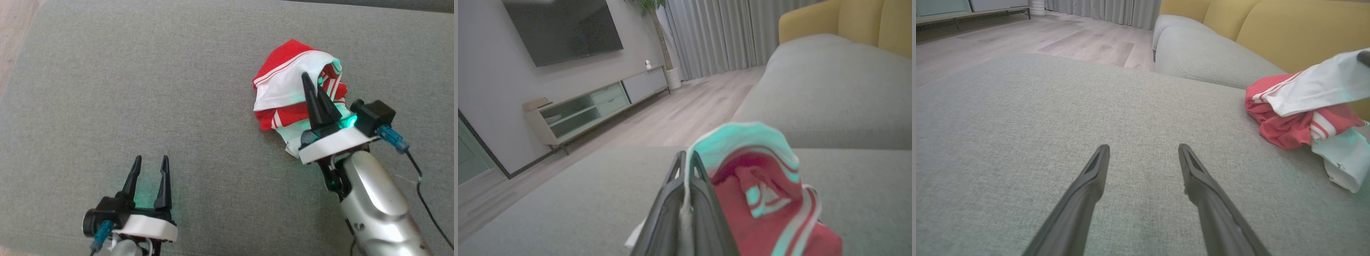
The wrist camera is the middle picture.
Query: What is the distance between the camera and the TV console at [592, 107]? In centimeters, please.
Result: 193.7 cm
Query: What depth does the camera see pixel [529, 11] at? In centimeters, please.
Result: 159.2 cm
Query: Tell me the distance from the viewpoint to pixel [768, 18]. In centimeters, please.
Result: 274.1 cm
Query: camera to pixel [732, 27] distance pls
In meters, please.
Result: 3.015 m
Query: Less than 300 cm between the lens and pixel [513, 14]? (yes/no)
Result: yes
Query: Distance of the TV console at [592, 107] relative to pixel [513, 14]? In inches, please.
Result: 41.4 in
